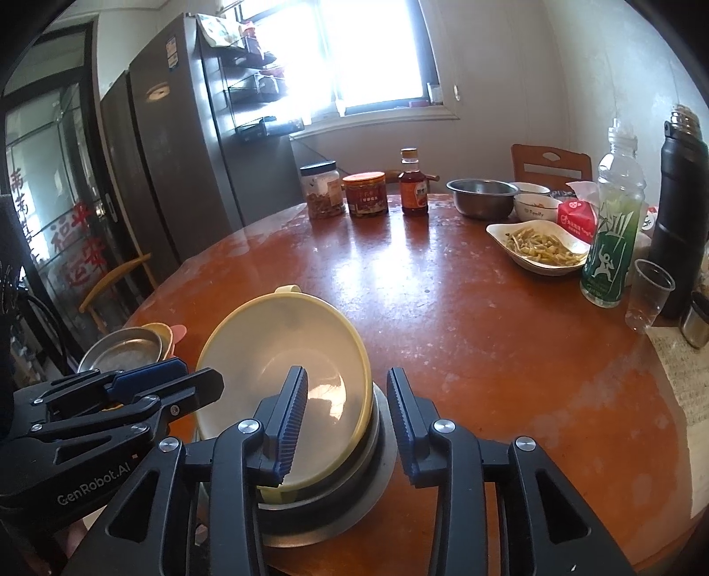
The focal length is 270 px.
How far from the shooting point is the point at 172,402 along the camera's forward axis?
10.0 cm

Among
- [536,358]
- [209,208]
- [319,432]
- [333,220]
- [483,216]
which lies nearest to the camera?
[319,432]

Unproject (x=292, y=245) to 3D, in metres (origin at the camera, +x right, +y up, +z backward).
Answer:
(-0.118, 0.118, -0.546)

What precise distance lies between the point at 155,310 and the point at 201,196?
732 millimetres

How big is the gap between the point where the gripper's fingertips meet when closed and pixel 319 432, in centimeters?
4.3

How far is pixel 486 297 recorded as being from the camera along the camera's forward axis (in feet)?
0.994

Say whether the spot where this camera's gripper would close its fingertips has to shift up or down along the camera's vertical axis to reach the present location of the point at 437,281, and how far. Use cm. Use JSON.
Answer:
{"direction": "up", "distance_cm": 6.5}

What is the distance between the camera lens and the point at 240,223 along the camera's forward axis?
105.4 centimetres

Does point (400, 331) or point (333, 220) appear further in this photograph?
point (333, 220)

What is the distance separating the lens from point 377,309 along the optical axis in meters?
0.324

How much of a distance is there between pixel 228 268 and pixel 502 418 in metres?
0.522

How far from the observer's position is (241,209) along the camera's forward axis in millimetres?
1049

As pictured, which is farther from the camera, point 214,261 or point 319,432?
point 214,261

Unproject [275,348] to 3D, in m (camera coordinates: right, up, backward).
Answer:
(-0.050, -0.031, -0.176)

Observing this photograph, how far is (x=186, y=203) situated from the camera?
99.6 cm

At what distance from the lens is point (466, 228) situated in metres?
0.485

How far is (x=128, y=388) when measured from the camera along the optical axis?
0.375 ft

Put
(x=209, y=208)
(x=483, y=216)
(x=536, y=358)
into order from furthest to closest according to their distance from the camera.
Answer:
1. (x=209, y=208)
2. (x=483, y=216)
3. (x=536, y=358)

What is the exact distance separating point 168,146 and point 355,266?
1087mm

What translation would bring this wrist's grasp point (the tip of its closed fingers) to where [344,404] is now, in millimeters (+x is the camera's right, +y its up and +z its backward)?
(-4, -21, -19)

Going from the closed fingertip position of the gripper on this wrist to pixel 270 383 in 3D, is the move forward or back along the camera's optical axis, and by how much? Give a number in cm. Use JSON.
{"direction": "forward", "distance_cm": 4.0}

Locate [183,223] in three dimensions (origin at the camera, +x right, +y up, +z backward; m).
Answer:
(-0.777, 0.369, -1.071)

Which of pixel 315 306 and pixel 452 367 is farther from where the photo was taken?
pixel 452 367

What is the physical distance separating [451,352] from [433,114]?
4.328 ft

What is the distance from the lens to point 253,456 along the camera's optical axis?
0.070m

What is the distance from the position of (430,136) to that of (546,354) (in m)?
1.308

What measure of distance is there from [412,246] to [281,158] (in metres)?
1.138
